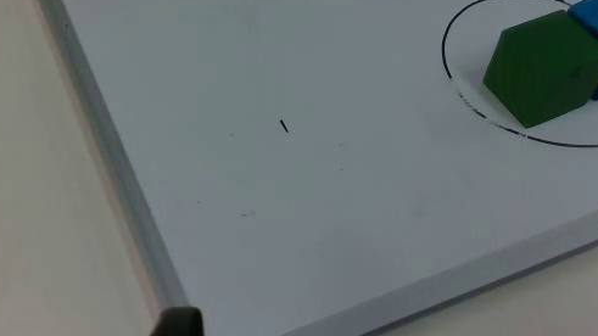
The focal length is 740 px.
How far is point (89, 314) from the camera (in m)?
0.420
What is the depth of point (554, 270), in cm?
43.3
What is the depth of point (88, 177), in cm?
48.2
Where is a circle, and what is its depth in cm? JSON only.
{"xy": [460, 93], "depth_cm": 52.2}
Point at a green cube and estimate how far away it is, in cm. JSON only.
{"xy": [543, 68], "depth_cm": 47.2}
